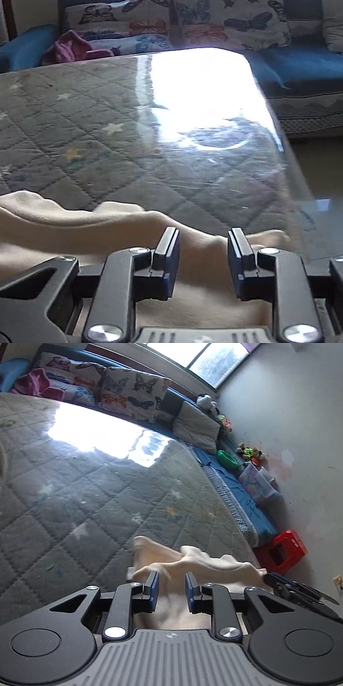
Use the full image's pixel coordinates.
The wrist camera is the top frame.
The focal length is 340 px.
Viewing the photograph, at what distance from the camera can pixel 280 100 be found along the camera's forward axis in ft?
4.432

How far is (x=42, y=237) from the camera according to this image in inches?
7.33

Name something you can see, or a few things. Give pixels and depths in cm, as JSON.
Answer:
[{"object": "blue sofa", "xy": [338, 69], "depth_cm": 138.1}]

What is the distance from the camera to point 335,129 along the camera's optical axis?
1410mm

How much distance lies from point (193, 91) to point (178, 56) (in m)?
0.164

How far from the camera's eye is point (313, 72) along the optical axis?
1364 millimetres

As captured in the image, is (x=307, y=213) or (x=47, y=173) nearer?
(x=307, y=213)

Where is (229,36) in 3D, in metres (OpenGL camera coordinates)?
(0.303, 0.726, -1.689)

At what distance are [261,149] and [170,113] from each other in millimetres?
126

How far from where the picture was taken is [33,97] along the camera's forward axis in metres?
0.487

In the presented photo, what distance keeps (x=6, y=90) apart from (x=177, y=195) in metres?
0.423

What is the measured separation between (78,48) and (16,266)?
1591 mm

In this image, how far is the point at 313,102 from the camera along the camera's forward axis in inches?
52.95

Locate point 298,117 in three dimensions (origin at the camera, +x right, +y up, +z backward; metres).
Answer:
(0.556, 0.235, -1.388)

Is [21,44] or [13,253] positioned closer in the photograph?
[13,253]

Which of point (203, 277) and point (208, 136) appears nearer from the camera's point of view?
point (203, 277)

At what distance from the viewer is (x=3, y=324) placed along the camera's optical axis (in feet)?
0.192

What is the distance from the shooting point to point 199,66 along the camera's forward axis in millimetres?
520
